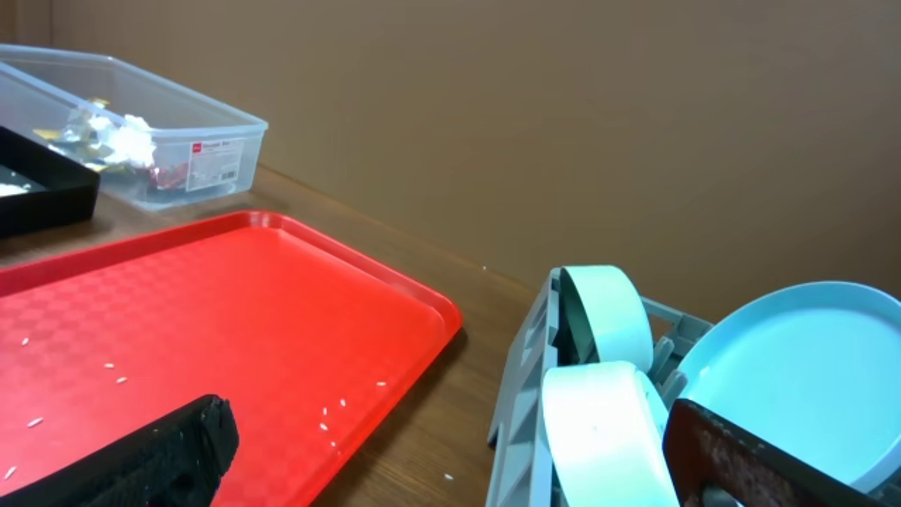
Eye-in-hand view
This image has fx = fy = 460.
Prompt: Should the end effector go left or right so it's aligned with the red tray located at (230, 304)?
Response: Left

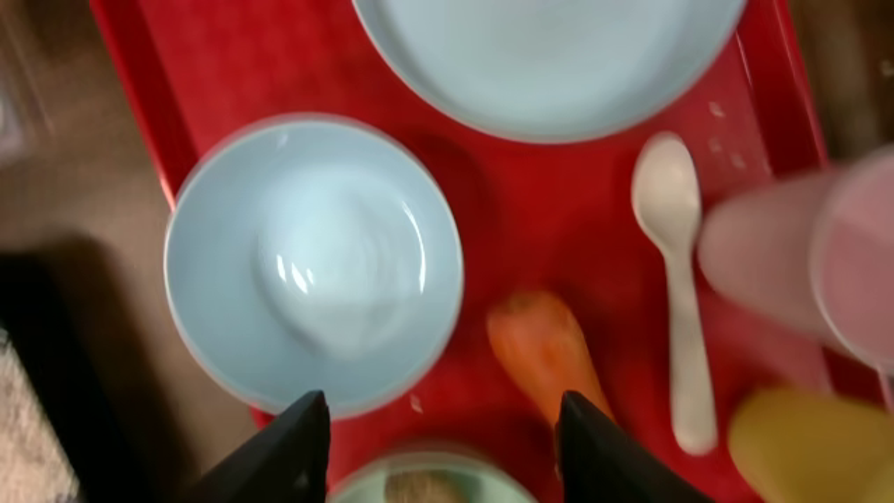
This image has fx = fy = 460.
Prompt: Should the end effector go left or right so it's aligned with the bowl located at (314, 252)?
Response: Left

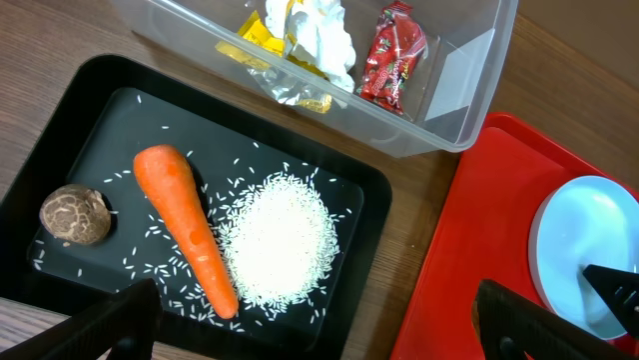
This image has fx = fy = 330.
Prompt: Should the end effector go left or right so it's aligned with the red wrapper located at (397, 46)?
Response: Right

